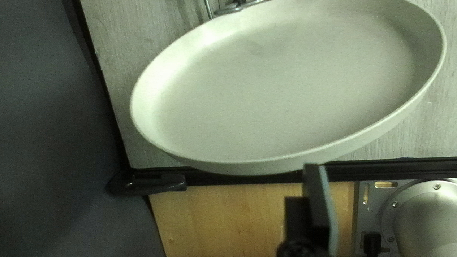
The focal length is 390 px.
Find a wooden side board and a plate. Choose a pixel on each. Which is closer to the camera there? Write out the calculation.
Wooden side board: at (228, 222), depth ≈ 56.5 cm
Plate: at (293, 82), depth ≈ 33.7 cm
Depths: 33.7 < 56.5
Answer: plate
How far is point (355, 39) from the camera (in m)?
0.358
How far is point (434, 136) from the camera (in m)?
0.471
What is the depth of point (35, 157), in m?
0.399
